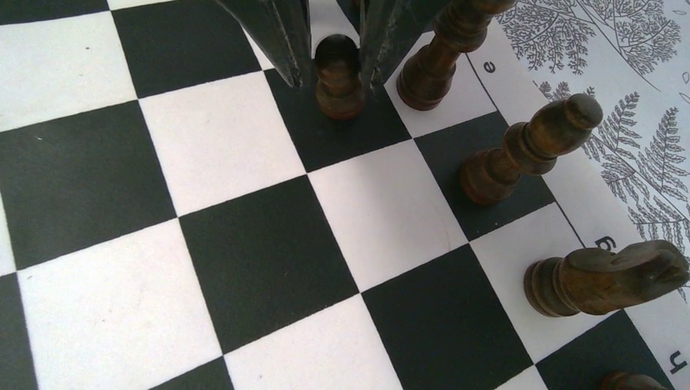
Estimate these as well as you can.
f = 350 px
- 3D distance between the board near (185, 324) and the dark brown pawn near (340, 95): 72 millimeters
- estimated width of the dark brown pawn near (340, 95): 11 millimeters
